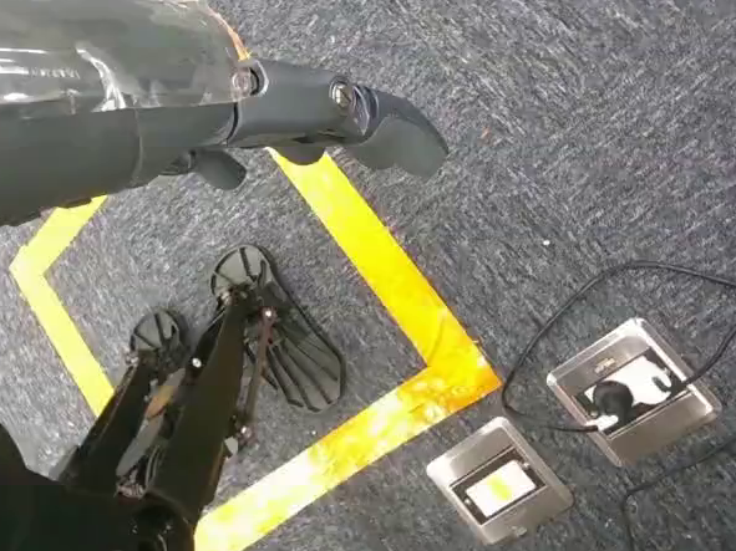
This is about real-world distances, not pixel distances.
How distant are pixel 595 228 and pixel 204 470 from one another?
1.426 feet

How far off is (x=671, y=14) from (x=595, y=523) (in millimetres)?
515

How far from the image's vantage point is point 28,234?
83.6 centimetres

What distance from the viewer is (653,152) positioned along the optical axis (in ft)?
1.76

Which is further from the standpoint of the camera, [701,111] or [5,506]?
[701,111]

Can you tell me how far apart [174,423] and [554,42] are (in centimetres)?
51.1

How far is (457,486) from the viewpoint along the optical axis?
0.63 meters

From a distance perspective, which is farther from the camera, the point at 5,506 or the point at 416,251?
the point at 416,251

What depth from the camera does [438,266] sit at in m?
0.61

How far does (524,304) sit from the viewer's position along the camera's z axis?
588mm

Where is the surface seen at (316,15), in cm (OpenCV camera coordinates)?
(-6.2, -31.3, 63.1)

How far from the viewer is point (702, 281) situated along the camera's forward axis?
53.7cm

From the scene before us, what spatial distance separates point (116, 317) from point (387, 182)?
47.4 centimetres

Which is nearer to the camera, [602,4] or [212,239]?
[602,4]

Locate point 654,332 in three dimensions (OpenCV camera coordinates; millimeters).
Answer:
(279, 56, 551)

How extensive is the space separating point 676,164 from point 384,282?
1.038ft

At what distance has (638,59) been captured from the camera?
53.4 centimetres

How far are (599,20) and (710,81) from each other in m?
0.12

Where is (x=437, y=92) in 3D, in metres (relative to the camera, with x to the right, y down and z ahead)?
(0.075, -0.203, 0.596)

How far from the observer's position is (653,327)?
55.2 cm

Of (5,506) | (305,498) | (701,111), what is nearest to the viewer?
(5,506)

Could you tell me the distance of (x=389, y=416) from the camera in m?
0.65

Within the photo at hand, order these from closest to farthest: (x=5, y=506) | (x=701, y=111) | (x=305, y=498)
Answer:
(x=5, y=506) < (x=701, y=111) < (x=305, y=498)
